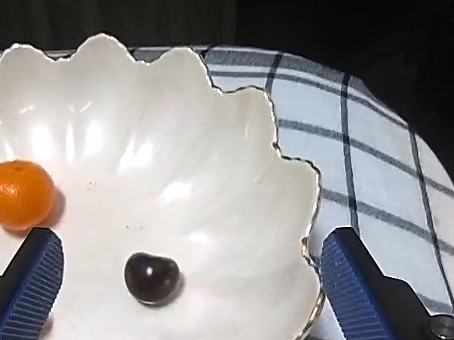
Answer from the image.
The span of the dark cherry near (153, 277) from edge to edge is 29 mm.
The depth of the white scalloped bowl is 299 mm.
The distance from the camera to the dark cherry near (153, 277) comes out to 226 mm.
